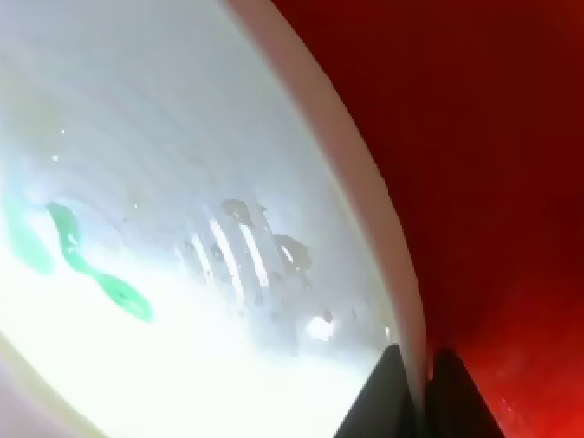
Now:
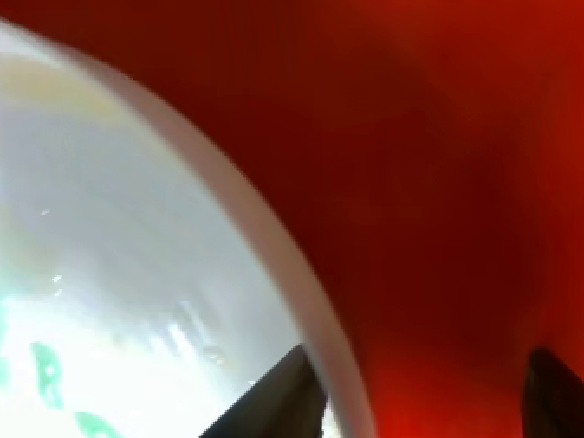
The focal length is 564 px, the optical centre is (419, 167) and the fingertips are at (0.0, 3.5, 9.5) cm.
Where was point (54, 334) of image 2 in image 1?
[70, 197]
